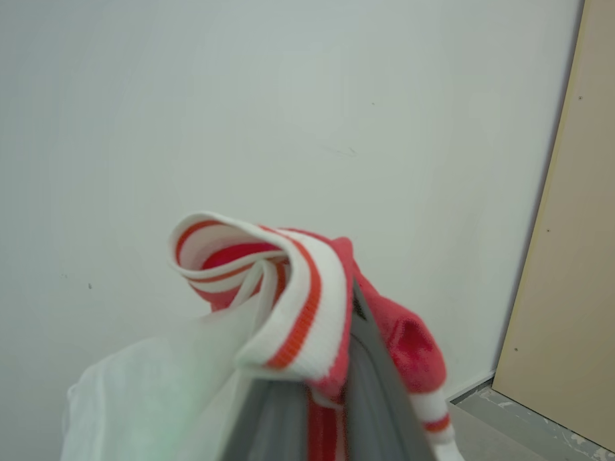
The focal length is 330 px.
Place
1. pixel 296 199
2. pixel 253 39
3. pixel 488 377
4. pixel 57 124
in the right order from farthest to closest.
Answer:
pixel 488 377 → pixel 296 199 → pixel 253 39 → pixel 57 124

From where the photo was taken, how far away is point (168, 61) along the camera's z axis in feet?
1.424

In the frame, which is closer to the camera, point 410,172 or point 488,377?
point 410,172

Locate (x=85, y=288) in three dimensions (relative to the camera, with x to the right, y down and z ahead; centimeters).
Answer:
(-29.4, 7.7, 44.1)

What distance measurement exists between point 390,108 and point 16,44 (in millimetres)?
598

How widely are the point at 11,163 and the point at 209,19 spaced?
30.6 cm

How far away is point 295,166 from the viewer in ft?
1.914

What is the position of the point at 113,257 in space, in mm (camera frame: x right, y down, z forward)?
(-264, 37, 452)

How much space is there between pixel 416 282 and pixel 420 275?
2.1cm

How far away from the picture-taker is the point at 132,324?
0.484 m

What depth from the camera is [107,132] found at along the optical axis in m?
0.415

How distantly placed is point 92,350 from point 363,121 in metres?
0.591

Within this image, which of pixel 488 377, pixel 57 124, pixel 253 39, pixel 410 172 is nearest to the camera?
pixel 57 124

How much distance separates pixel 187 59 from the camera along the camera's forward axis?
445 mm

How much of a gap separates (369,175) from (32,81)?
0.554 metres

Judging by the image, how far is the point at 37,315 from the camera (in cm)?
41.5

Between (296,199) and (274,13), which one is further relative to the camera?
(296,199)

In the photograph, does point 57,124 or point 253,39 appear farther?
point 253,39

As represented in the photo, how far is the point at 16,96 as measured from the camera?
0.357 metres

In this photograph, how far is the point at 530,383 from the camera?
120.7 centimetres

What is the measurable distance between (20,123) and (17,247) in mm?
145

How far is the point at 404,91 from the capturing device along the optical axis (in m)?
0.691

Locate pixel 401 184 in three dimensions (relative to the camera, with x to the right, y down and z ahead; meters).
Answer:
(0.215, -0.106, 0.750)
